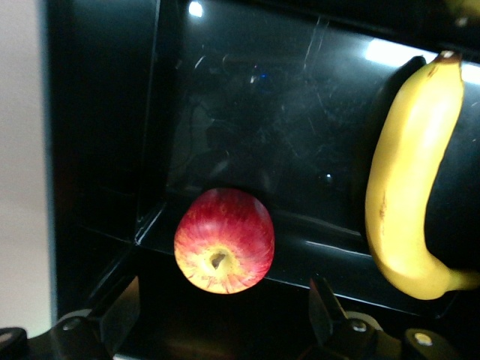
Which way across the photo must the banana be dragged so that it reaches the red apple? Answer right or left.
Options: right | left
left
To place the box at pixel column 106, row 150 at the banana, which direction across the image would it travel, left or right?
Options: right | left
right
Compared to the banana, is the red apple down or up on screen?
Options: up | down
down
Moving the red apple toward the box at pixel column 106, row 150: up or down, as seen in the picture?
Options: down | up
up
